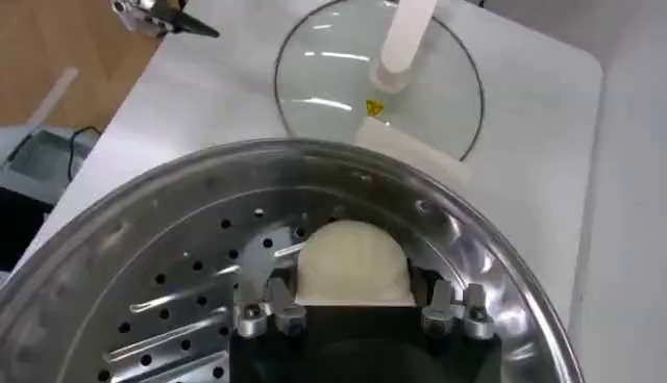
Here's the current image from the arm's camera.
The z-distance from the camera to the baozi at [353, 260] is 18.1 cm.
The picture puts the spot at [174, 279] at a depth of 22.8 cm.
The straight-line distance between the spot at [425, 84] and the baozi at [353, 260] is 36.9 cm.
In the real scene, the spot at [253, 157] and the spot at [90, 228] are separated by 8.5 cm, point to point.
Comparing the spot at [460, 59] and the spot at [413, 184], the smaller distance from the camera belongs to the spot at [413, 184].
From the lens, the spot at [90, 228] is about 16.4 cm away.
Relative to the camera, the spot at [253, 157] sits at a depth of 18.7 cm.
